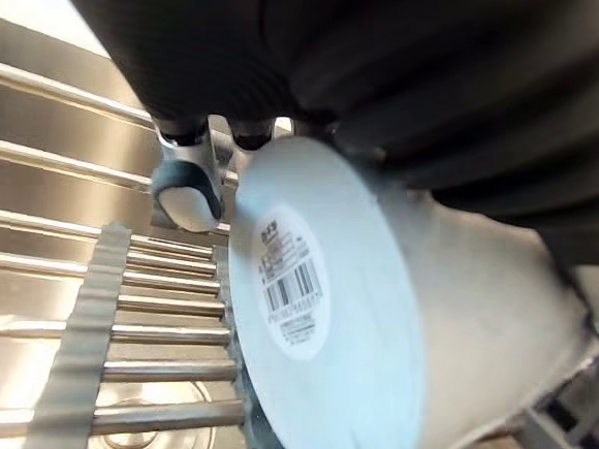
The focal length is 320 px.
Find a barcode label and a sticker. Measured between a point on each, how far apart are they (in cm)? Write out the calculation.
Barcode label: pixel (300, 283), depth: about 10.0 cm
Sticker: pixel (288, 258), depth: about 10.5 cm
Offset across the image: about 0.8 cm
Depth offset = 10.5 - 10.0 = 0.5 cm
Straight-line distance = sqrt(offset across the image^2 + depth offset^2) = sqrt(0.8^2 + 0.5^2) = 0.9 cm
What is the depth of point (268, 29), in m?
0.061
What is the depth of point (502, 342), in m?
0.077
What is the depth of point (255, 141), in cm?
11.9
